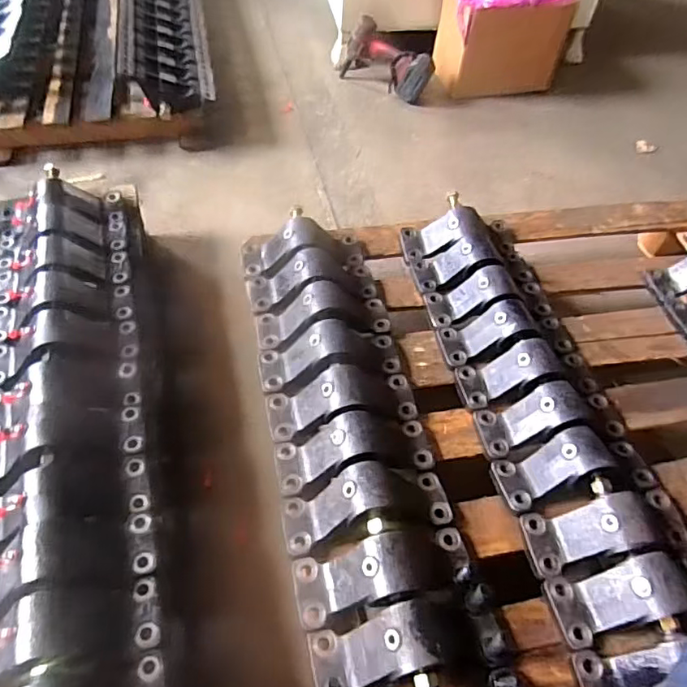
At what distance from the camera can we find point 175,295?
112.4cm

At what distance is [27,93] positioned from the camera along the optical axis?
140.8 centimetres

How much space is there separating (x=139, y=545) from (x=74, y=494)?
10.6cm

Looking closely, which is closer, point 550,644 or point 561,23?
point 550,644

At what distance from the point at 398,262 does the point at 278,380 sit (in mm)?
470

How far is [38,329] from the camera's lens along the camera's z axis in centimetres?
83.4

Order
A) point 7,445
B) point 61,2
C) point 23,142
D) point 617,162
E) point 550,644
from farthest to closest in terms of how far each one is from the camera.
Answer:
point 61,2 > point 617,162 > point 23,142 > point 7,445 > point 550,644

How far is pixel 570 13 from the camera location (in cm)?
153.0

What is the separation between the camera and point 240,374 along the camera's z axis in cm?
102.2

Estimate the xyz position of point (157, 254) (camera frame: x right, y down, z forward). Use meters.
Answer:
(-0.400, -0.191, 1.183)

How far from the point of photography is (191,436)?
934 millimetres

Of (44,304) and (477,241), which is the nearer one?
(44,304)

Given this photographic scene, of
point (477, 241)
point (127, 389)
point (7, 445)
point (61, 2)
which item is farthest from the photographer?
point (61, 2)

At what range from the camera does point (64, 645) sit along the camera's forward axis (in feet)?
1.96

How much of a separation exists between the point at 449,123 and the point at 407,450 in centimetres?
116.0

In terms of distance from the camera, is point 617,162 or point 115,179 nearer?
point 115,179

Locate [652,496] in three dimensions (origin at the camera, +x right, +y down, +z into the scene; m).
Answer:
(0.446, 0.221, 0.796)

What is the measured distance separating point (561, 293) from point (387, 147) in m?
0.72

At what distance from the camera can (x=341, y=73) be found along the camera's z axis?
173.7cm

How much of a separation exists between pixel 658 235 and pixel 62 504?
1272 millimetres

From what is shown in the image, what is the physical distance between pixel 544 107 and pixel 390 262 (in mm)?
888

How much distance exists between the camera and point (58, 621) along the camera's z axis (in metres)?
0.61

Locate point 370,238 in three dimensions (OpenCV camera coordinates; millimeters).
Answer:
(54, -208, 1087)
